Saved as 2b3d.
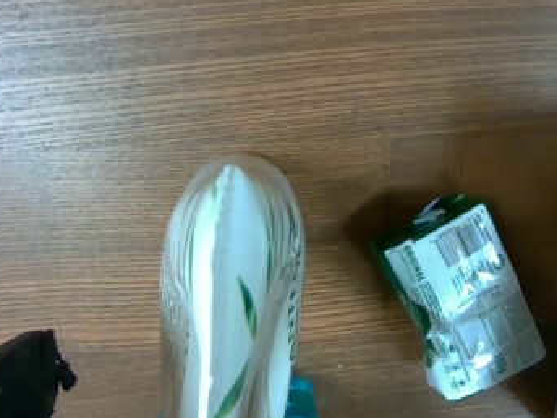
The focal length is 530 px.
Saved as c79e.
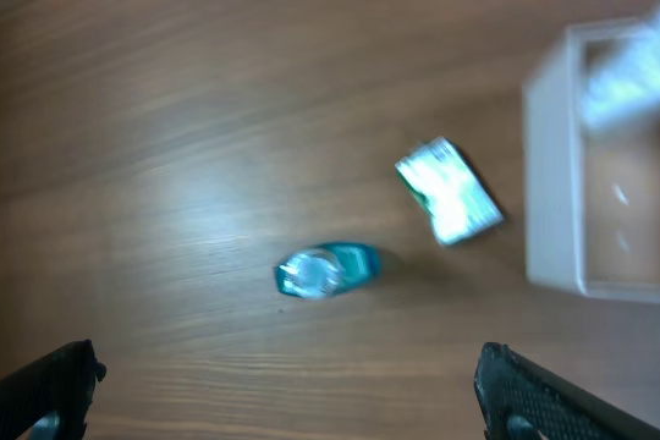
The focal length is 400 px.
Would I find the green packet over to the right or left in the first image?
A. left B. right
B. right
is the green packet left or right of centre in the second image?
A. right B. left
A. right
